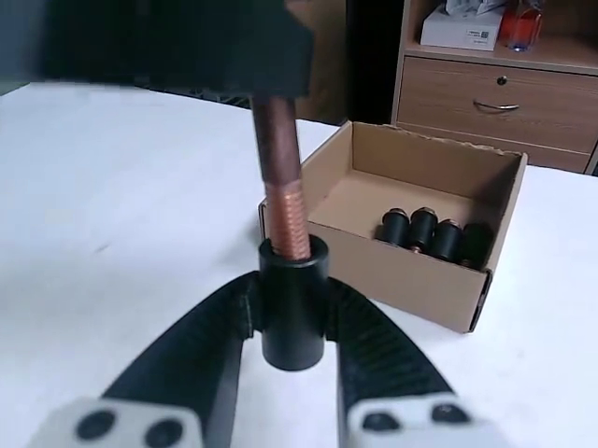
> Camera distance of the black sleeve at (291, 329)?
A) 2.0 in
B) 4.6 in
C) 3.0 in
D) 7.0 in
B
> Do you think point (123, 291) or point (563, 83) is closer to the camera?
A) point (123, 291)
B) point (563, 83)
A
> Point (486, 33) and point (569, 182): which of them is farther from the lens?
A) point (569, 182)
B) point (486, 33)
B
> Which of point (358, 212) or point (155, 36) is the shorter distance from the camera?
A) point (155, 36)
B) point (358, 212)
A
> From the camera, how far is point (37, 264)?
A) 3.2 in
B) 1.6 in
C) 12.8 in
D) 6.4 in
C
